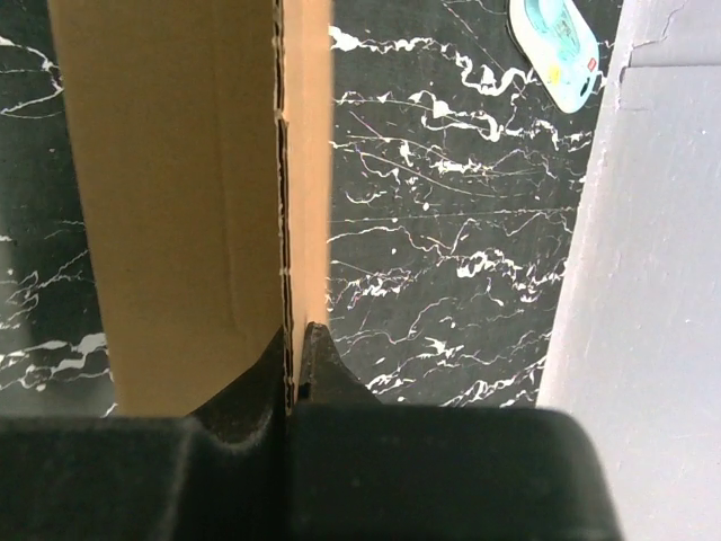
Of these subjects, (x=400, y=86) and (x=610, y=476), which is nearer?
(x=400, y=86)

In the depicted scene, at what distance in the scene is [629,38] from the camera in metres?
0.545

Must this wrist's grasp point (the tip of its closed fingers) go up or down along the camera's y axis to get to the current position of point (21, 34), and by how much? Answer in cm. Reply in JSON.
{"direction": "up", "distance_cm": 13.2}

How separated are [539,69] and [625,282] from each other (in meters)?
0.272

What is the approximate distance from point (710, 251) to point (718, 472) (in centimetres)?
23.5

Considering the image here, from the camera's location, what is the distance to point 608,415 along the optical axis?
0.616 meters

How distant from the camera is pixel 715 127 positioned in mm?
505

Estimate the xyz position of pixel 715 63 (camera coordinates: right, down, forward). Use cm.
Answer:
(34.7, -20.2, 50.0)

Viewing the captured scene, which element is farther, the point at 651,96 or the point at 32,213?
the point at 651,96

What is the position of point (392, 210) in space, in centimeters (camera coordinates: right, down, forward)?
(2.5, -4.9, 40.4)

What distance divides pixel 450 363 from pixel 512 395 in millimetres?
151

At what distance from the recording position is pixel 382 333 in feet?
1.434

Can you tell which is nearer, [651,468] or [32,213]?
[32,213]

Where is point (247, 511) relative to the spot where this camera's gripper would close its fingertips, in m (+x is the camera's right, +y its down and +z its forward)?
(0.005, 0.009, -0.093)

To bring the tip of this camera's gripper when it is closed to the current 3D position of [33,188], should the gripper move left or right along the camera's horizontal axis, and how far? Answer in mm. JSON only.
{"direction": "left", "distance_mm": 152}

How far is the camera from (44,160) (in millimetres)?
241

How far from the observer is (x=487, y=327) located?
538mm

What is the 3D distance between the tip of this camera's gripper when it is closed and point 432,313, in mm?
337

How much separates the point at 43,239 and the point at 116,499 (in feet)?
0.896

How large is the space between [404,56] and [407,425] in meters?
0.376

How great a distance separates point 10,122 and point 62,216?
0.052m

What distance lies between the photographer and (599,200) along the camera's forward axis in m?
0.591

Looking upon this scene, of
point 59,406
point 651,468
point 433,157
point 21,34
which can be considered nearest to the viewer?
point 21,34

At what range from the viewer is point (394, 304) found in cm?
43.6

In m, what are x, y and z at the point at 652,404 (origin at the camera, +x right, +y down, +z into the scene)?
(0.334, 0.153, 0.577)

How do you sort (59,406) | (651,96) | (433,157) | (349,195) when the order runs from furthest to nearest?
(651,96) > (433,157) > (349,195) > (59,406)

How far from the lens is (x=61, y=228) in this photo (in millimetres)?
255
